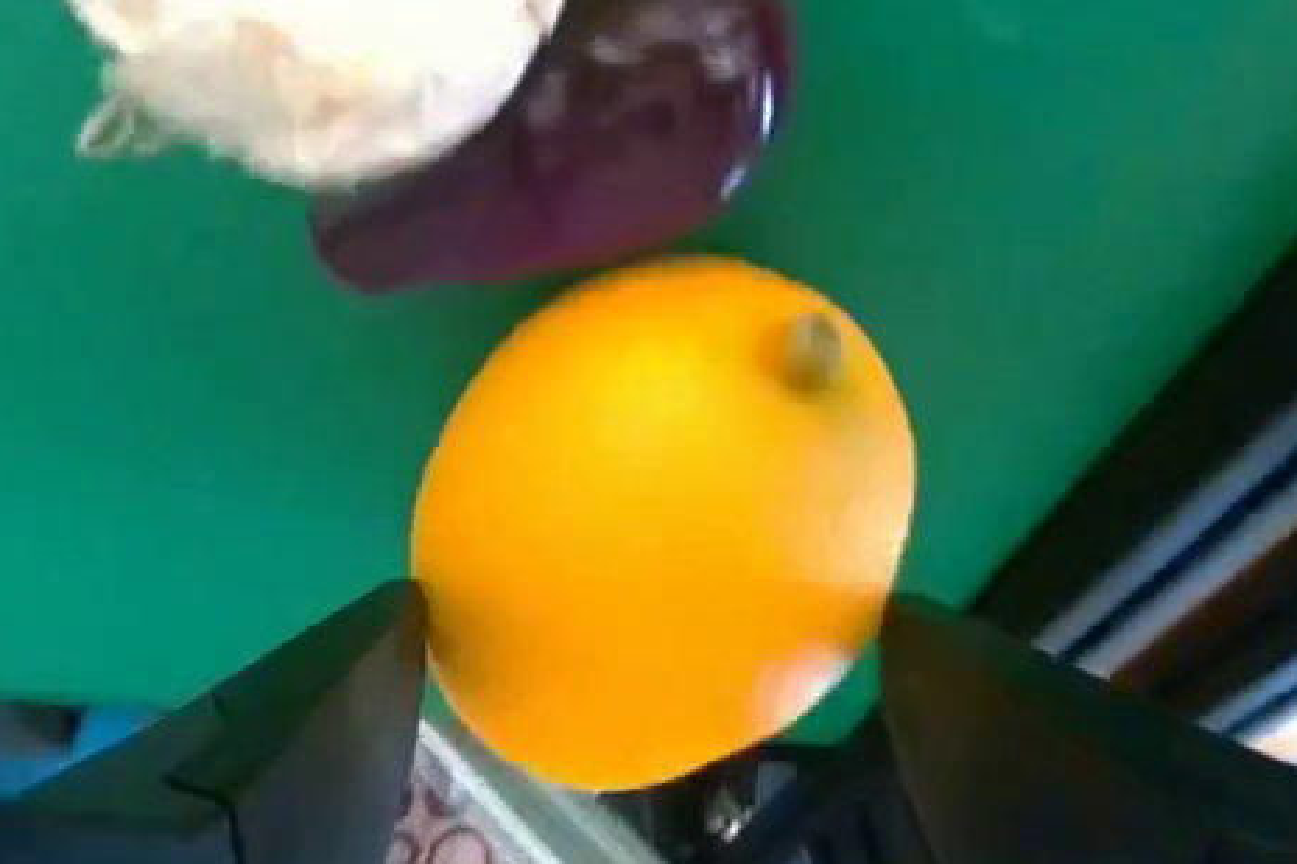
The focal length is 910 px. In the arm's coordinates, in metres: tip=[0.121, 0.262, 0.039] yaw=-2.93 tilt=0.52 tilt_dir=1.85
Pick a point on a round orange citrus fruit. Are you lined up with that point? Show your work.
Round orange citrus fruit: at (663, 518)
Spot straight below the gripper: (665, 616)
Gap right in the image ≈ -0.002 m
Gap up in the image ≈ 0.021 m
Image right, in the arm's axes = (cos(yaw), sin(yaw)) = (cos(-2.93), sin(-2.93)) = (-0.978, -0.210)
Image up, in the arm's axes = (-sin(yaw), cos(yaw)) = (0.210, -0.978)
Move = gap right × image right + gap up × image up = -0.002 × (-0.978, -0.210) + 0.021 × (0.210, -0.978) = (0.006, -0.020) m
New position = tip + move = (0.121, 0.262) + (0.006, -0.020) = (0.127, 0.242) m
Distance to move = √(0.006² + (-0.020)²) = 0.021 m
Lined up (within 0.02 m)? 0.021 ≥ 0.02, so no
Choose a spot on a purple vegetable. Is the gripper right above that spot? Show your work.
Purple vegetable: at (560, 152)
Spot straight below the gripper: (665, 616)
Gap right in the image ≈ -0.012 m
Gap up in the image ≈ 0.051 m
Image right, in the arm's axes = (cos(yaw), sin(yaw)) = (cos(-2.93), sin(-2.93)) = (-0.978, -0.210)
Image up, in the arm's axes = (-sin(yaw), cos(yaw)) = (0.210, -0.978)
Move = gap right × image right + gap up × image up = -0.012 × (-0.978, -0.210) + 0.051 × (0.210, -0.978) = (0.022, -0.047) m
New position = tip + move = (0.121, 0.262) + (0.022, -0.047) = (0.143, 0.215) m
Distance to move = √(0.022² + (-0.047)²) = 0.052 m
Lined up (within 0.02 m)? 0.052 ≥ 0.02, so no
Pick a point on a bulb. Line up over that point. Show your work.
Bulb: at (308, 54)
Spot straight below the gripper: (665, 616)
Gap right in the image ≈ -0.029 m
Gap up in the image ≈ 0.065 m
Image right, in the arm's axes = (cos(yaw), sin(yaw)) = (cos(-2.93), sin(-2.93)) = (-0.978, -0.210)
Image up, in the arm's axes = (-sin(yaw), cos(yaw)) = (0.210, -0.978)
Move = gap right × image right + gap up × image up = -0.029 × (-0.978, -0.210) + 0.065 × (0.210, -0.978) = (0.042, -0.057) m
New position = tip + move = (0.121, 0.262) + (0.042, -0.057) = (0.163, 0.205) m
Distance to move = √(0.042² + (-0.057)²) = 0.071 m
Lined up already (within 0.02 m)? 0.071 ≥ 0.02, so no
